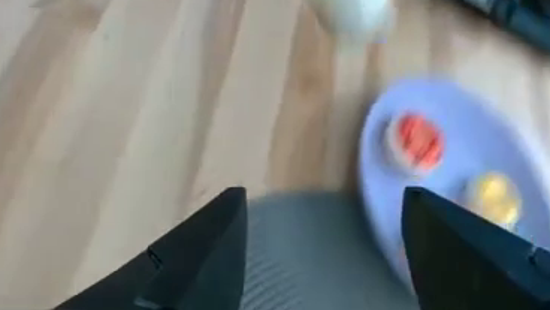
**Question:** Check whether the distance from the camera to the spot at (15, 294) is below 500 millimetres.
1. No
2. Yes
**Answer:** 2.

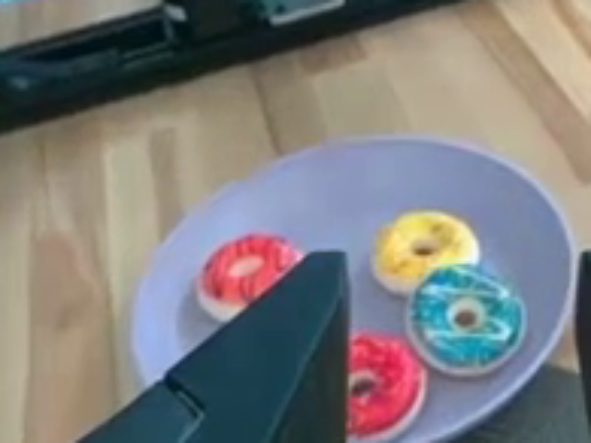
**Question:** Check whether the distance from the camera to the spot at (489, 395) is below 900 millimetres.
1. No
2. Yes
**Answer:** 2.

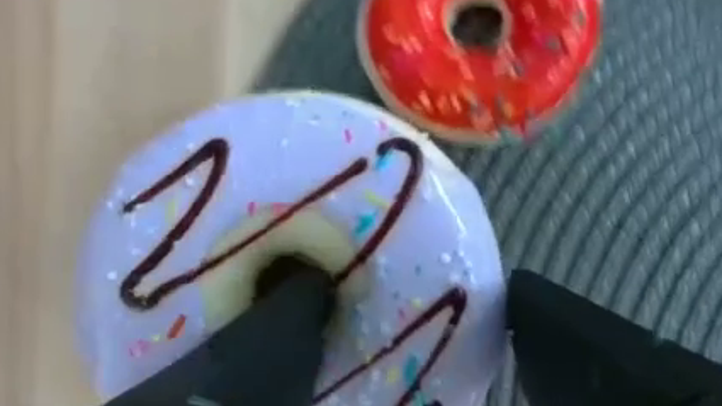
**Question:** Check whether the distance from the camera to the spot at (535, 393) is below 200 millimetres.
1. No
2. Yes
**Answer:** 2.

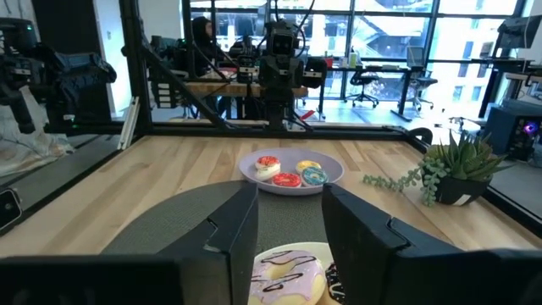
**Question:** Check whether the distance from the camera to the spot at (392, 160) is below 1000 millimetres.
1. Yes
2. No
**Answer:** 1.

